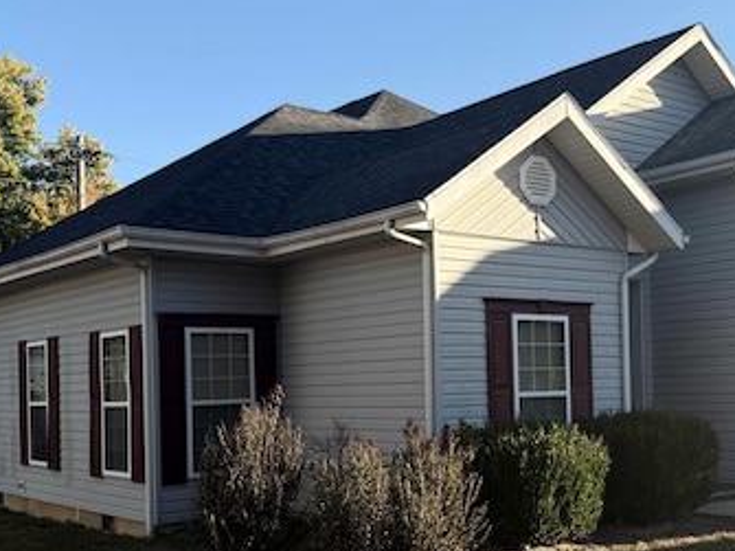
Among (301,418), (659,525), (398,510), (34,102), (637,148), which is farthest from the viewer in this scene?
(34,102)

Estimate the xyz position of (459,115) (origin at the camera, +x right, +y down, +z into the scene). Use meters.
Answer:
(1.41, -2.40, 14.61)

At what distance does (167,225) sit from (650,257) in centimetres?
559

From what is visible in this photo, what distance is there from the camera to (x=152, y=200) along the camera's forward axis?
13.2m

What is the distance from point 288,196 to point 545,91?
14.6ft

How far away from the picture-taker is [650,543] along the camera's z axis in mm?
8736

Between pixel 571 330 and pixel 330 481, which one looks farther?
pixel 571 330

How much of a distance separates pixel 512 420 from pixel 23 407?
7846mm

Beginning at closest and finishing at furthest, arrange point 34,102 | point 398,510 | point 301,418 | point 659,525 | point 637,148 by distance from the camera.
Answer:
point 398,510
point 659,525
point 301,418
point 637,148
point 34,102

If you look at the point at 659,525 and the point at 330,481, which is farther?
the point at 659,525

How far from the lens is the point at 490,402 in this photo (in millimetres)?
9866

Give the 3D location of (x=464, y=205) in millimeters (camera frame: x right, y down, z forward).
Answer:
(1000, -715, 9852)

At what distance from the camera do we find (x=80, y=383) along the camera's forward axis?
12181 mm

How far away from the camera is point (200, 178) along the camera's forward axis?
12.9 metres

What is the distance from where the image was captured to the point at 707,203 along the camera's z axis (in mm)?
12928

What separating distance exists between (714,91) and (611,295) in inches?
221

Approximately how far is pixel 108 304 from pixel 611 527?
20.8 feet

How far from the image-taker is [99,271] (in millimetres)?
11748

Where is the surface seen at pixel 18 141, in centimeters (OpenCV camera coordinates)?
(-976, -369, 2860)

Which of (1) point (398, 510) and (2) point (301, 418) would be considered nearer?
(1) point (398, 510)

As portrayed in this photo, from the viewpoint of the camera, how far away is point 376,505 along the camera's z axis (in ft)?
23.1

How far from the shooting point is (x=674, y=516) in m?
9.76

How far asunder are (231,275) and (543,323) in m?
3.66
